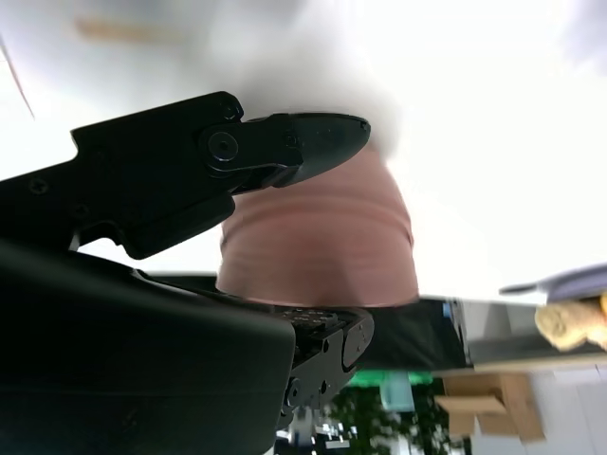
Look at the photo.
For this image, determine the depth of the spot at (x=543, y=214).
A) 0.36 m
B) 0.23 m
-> A) 0.36 m
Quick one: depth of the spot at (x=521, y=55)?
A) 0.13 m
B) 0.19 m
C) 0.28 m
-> B) 0.19 m
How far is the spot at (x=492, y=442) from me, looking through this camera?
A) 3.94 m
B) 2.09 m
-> B) 2.09 m
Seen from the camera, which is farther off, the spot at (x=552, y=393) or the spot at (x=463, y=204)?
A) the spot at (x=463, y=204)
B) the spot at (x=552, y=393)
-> B) the spot at (x=552, y=393)
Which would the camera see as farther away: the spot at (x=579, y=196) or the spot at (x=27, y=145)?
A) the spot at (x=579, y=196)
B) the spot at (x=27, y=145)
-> A) the spot at (x=579, y=196)
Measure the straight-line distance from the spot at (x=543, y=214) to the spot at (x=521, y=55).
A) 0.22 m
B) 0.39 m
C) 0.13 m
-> A) 0.22 m
